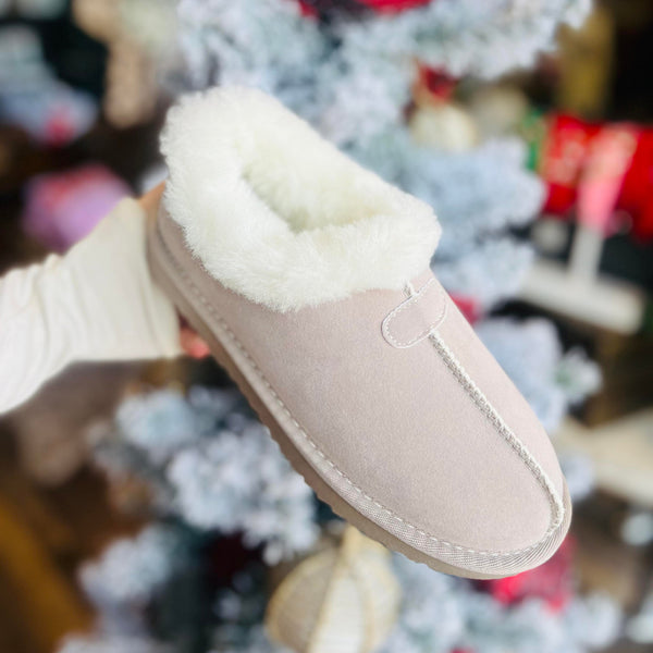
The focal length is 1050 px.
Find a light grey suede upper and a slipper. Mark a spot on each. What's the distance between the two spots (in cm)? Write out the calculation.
Light grey suede upper: pixel (401, 406), depth ≈ 47.6 cm
Slipper: pixel (353, 340), depth ≈ 48.3 cm
Difference across the image ≈ 3.7 cm
Depth difference = 48.3 - 47.6 = 0.7 cm
Total distance = √(difference across the image² + depth difference²) = √(3.7² + 0.7²) = 3.8 cm
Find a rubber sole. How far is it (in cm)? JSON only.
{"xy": [268, 418], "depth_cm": 51.2}
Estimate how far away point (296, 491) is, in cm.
61.1
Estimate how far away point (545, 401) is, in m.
0.660
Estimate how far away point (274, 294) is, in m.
0.478
